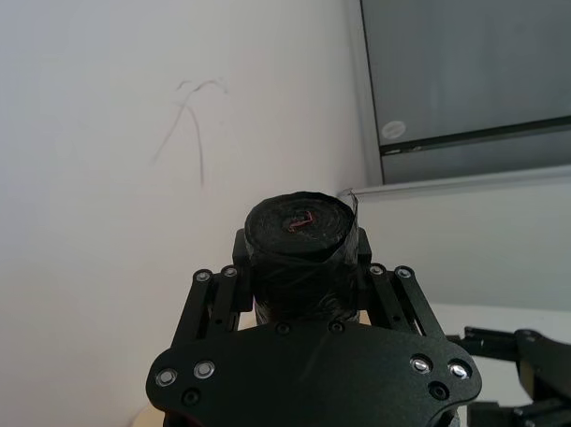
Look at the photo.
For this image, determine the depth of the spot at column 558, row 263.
Roughly 88.5 cm

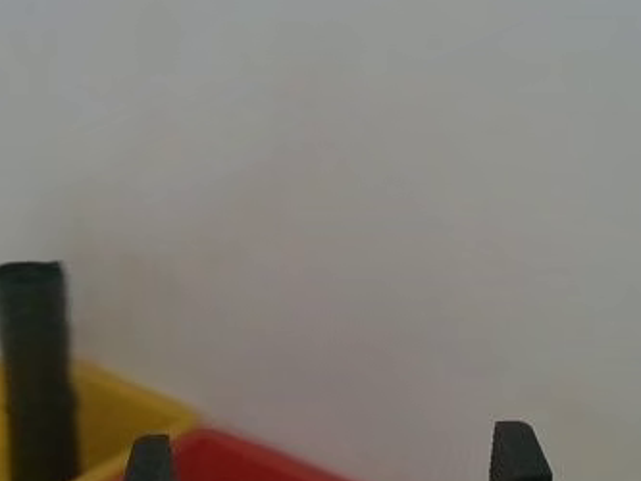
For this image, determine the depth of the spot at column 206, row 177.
Roughly 45.7 cm

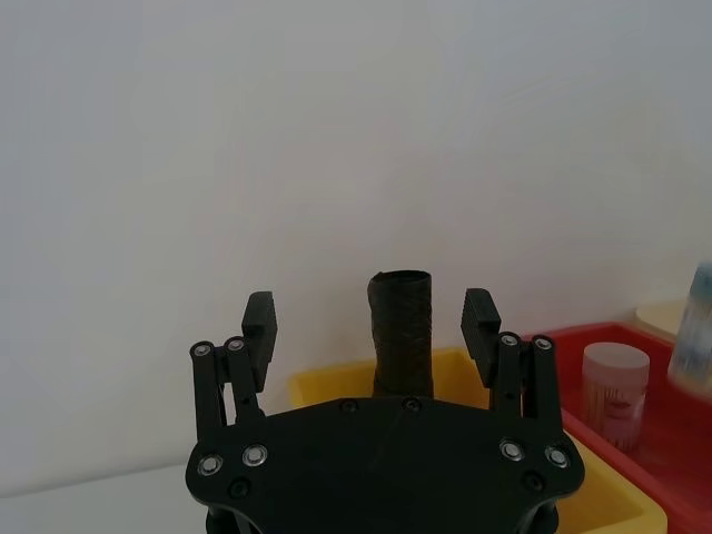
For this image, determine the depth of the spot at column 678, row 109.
Roughly 47.6 cm

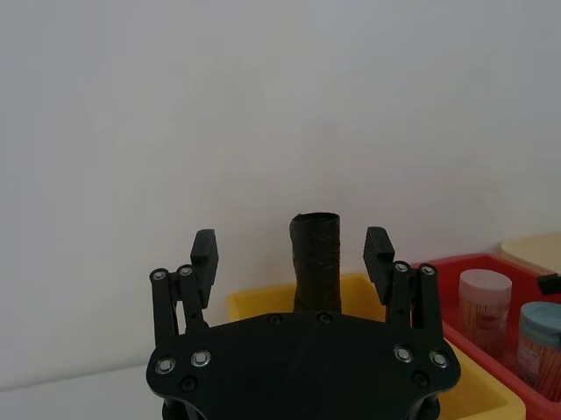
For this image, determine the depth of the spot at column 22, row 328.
Roughly 37.0 cm

